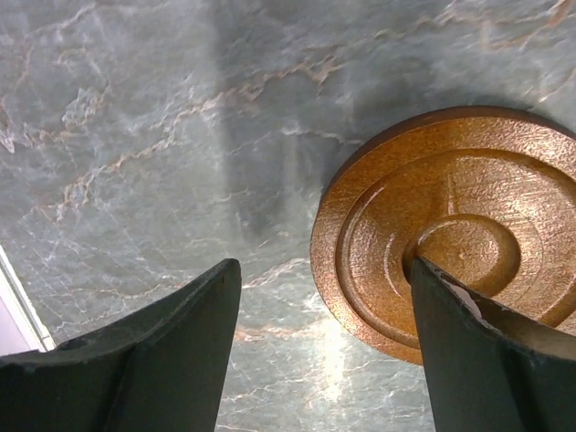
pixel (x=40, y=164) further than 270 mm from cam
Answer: no
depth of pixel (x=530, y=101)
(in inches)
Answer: Its depth is about 4.4 in.
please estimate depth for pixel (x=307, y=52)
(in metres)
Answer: 0.120 m, roughly.
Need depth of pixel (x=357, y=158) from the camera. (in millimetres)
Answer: Approximately 128 mm.
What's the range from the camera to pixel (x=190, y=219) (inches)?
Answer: 6.4 in or so.
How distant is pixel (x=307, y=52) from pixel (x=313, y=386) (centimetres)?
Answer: 16.3 cm
